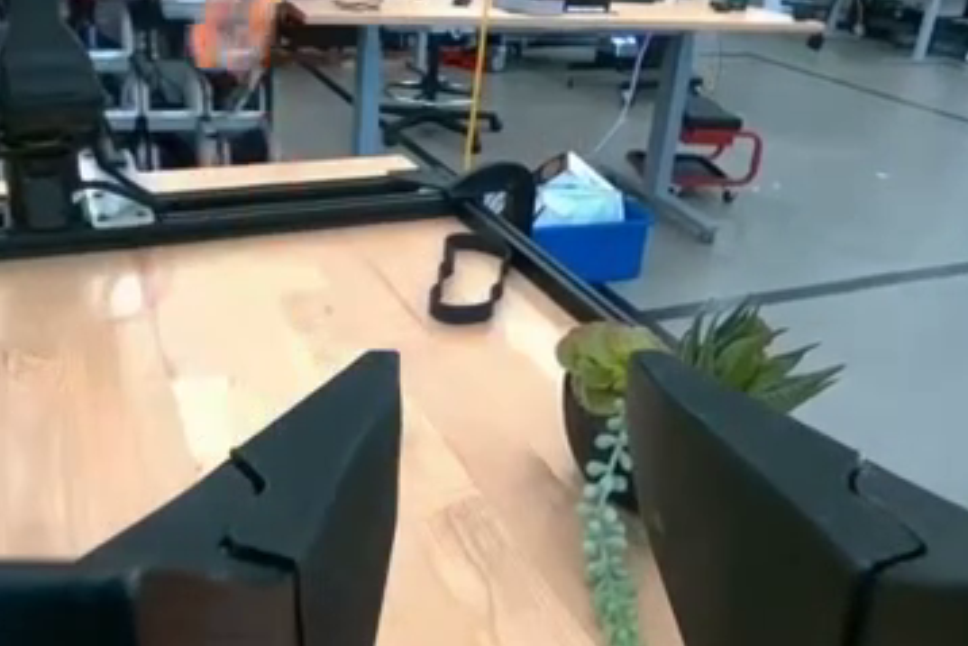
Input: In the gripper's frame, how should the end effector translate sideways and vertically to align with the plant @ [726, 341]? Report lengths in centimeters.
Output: right: 13.6 cm, then down: 14.4 cm
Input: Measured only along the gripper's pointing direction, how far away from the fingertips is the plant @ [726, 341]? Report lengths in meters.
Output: approx. 0.288 m
